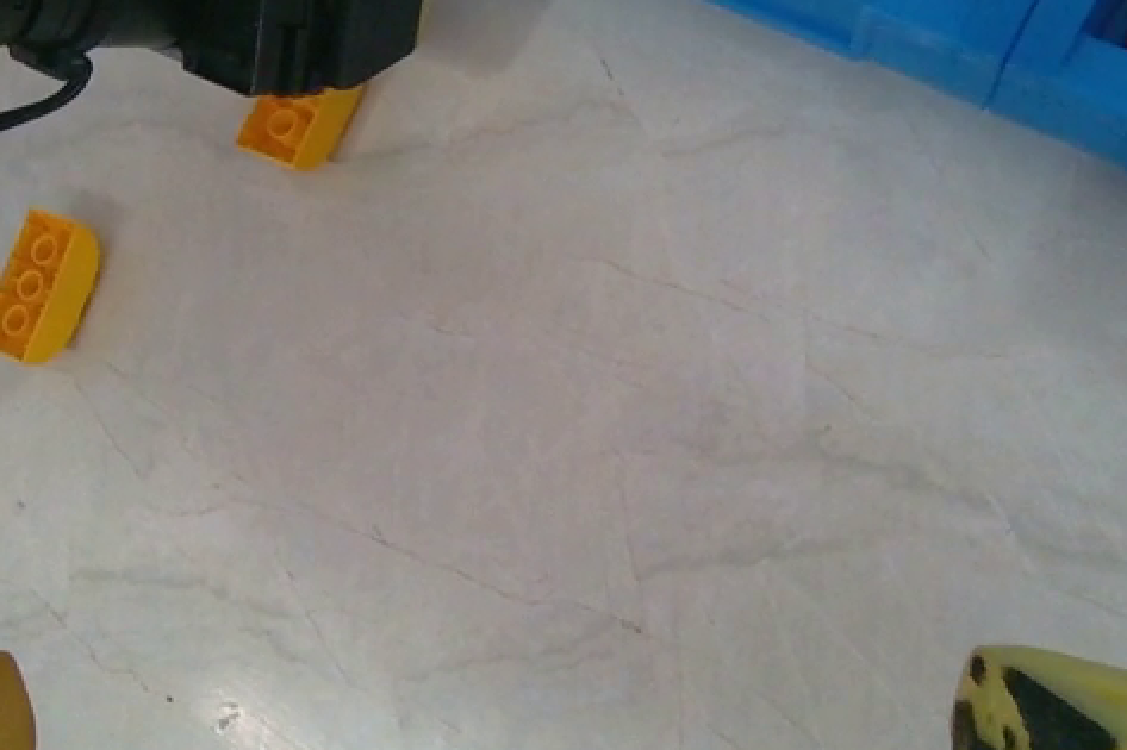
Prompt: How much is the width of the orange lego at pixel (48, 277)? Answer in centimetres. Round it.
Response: 4

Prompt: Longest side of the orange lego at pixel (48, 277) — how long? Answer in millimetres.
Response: 63

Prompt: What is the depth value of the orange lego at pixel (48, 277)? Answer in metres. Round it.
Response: 0.40

